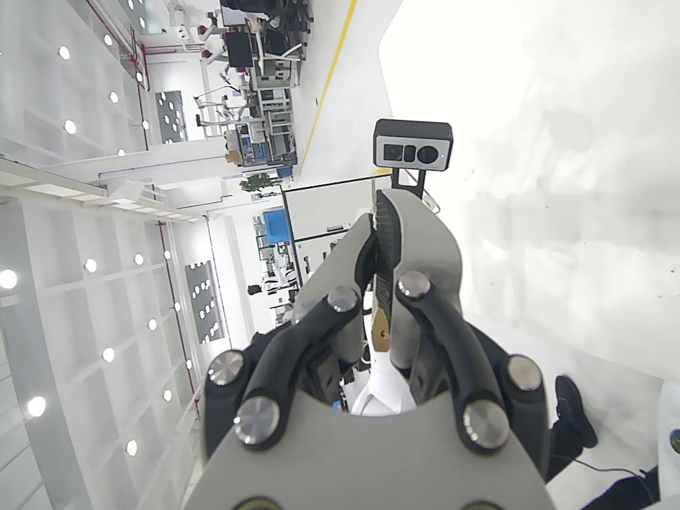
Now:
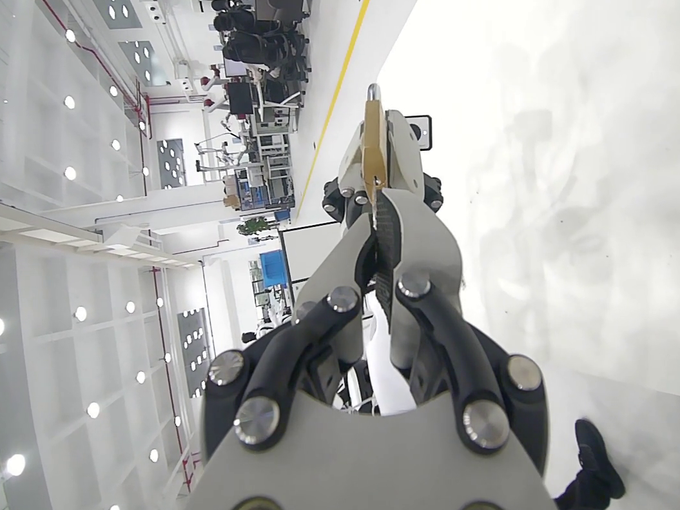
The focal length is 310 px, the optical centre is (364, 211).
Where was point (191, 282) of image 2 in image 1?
[197, 236]
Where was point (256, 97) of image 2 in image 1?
[255, 49]
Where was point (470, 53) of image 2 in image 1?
[475, 30]
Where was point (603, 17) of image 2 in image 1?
[607, 12]
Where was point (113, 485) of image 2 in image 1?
[130, 423]
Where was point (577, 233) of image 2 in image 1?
[561, 219]
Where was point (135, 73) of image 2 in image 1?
[129, 20]
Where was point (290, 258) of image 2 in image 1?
[292, 218]
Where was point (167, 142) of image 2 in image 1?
[165, 94]
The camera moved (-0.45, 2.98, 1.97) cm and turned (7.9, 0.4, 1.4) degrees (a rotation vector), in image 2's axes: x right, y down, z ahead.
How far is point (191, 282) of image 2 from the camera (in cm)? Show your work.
Same point in image 1: (197, 236)
Lens distortion: small
With the camera's turn undone = (197, 236) rotated by (-7.9, -0.4, -1.4) degrees = (192, 284)
Shift in y = 284 - 282 = 2 px, too small to triangulate
Depth: about 599.7 cm
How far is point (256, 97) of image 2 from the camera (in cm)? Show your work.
Same point in image 1: (255, 49)
Lens distortion: small
With the camera's turn undone = (255, 49) rotated by (-7.9, -0.4, -1.4) degrees = (256, 102)
Shift in y = 102 - 97 = 5 px, too small to triangulate
Depth: about 476.1 cm
